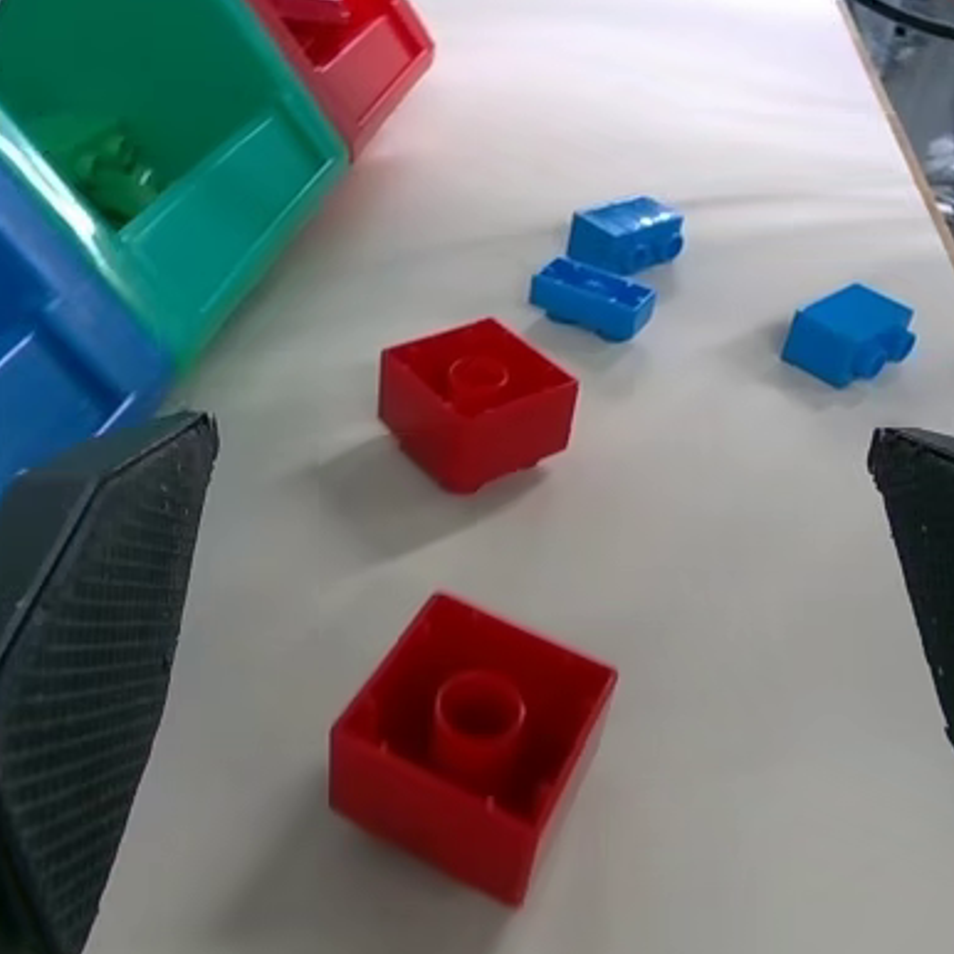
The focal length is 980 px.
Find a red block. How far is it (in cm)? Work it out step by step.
Location: (463, 747)
Endpoints: (410, 851), (517, 628)
Span in pixels = √((517 - 410)² + (851 - 628)²) = 247 px
True span ≈ 3.6 cm
Depth = focal length · true span / span in pixels = 980 · 3.6 / 247 = 14.3 cm
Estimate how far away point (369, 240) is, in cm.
31.2
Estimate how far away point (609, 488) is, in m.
0.22
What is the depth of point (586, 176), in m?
0.37
